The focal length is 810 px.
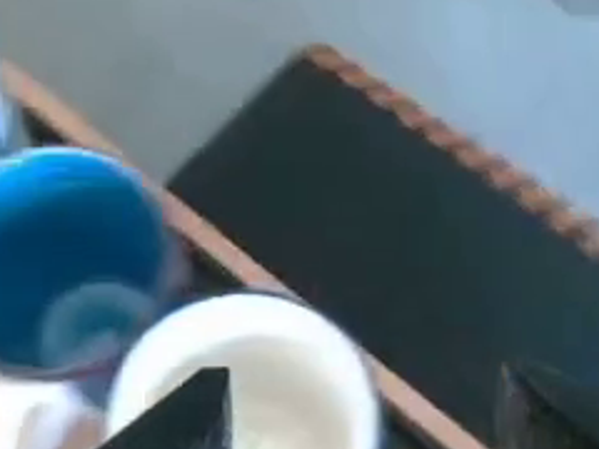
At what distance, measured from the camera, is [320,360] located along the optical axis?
0.25 metres

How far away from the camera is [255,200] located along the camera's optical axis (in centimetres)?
114.2

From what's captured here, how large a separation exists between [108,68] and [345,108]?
1.590ft

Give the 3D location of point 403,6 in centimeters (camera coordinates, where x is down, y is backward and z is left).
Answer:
(-41.5, -158.8, -19.7)

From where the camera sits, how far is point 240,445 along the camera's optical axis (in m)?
0.24

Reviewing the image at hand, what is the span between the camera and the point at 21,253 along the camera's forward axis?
29.3 centimetres

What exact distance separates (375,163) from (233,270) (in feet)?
2.65

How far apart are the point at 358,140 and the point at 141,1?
60.2 cm

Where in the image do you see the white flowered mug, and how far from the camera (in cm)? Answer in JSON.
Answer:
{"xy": [260, 415], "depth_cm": 24.7}

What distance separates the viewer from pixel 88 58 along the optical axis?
149.7 centimetres

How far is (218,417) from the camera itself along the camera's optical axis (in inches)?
3.52

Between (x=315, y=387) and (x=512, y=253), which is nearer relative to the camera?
(x=315, y=387)

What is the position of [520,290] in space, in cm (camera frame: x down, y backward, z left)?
(8.8, -107.6, -29.1)

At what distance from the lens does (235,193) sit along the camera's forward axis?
3.761 ft

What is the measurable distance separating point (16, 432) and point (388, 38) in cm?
137.3

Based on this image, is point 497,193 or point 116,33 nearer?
point 497,193

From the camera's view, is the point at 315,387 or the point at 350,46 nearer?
the point at 315,387

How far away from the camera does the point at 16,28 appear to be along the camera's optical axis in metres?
1.52
